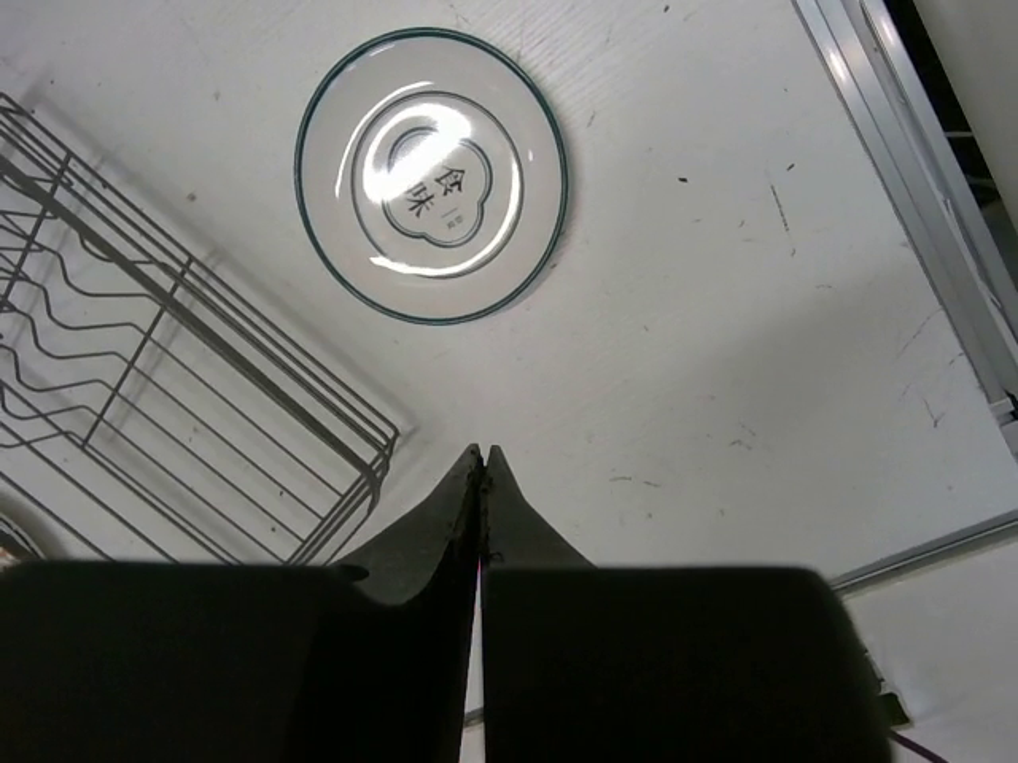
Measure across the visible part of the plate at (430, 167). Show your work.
True size ≈ 18.7 cm
Opposite edges: (295, 176), (567, 176)
Size in pixels = 567 − 295 = 272 px
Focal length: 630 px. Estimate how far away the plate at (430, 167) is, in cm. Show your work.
Distance from the camera = focal length × true size ÷ size in pixels = 630 × 18.7 ÷ 272 = 43.3 cm
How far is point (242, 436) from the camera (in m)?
0.506
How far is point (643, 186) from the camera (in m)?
0.390
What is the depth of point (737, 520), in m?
0.453
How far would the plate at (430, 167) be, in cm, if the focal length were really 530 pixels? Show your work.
Distance from the camera = focal length × true size ÷ size in pixels = 530 × 18.7 ÷ 272 = 36.4 cm
